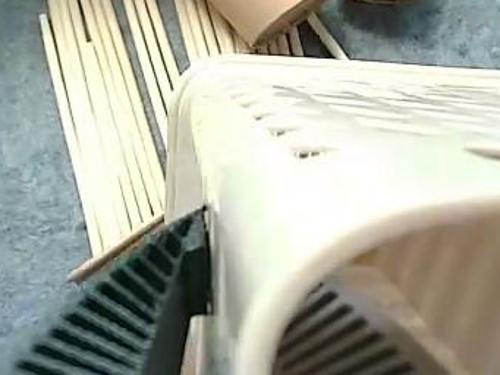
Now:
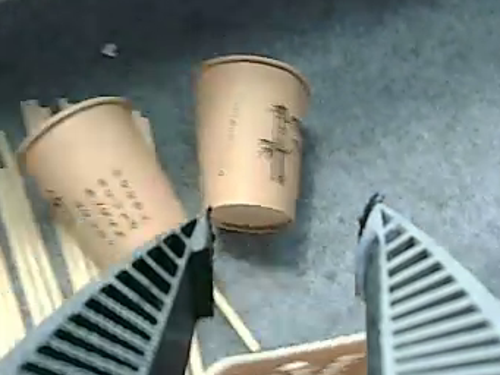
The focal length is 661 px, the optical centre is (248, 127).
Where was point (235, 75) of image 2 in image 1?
out of view
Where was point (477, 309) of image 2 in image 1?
on the gripper
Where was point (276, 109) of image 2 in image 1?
out of view
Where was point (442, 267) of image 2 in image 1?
on the gripper
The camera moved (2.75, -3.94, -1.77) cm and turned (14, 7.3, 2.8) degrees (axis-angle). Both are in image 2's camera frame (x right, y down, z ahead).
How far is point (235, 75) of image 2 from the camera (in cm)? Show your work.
Match in image 1: out of view, so can't triangulate
Depth ≈ 39.6 cm
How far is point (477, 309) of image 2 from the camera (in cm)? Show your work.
Match in image 1: it moves with the camera, so can't triangulate
Depth ≈ 9.9 cm
